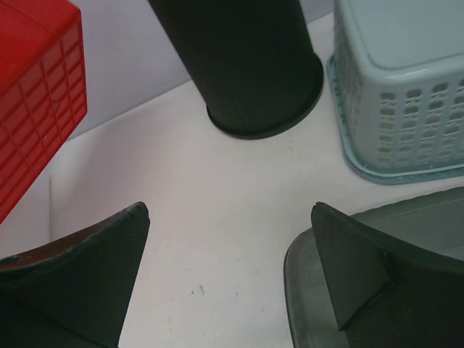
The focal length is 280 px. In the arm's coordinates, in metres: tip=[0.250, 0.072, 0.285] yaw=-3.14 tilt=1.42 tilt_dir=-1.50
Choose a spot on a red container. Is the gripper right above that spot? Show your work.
Red container: pixel (42, 69)
Where the gripper would land: (302, 278)
Gap right in the image ≈ -0.241 m
Gap up in the image ≈ 0.214 m
Image right, in the arm's axes = (cos(yaw), sin(yaw)) = (cos(-3.14), sin(-3.14)) = (-1.000, -0.002)
Image up, in the arm's axes = (-sin(yaw), cos(yaw)) = (0.002, -1.000)
Move = gap right × image right + gap up × image up = -0.241 × (-1.000, -0.002) + 0.214 × (0.002, -1.000) = (0.241, -0.214) m
Target = tip + move = (0.250, 0.072) + (0.241, -0.214) = (0.491, -0.142) m
Distance to move = √(0.241² + (-0.214)²) = 0.322 m
Lined up (within 0.02 m)? 0.322 ≥ 0.02, so no
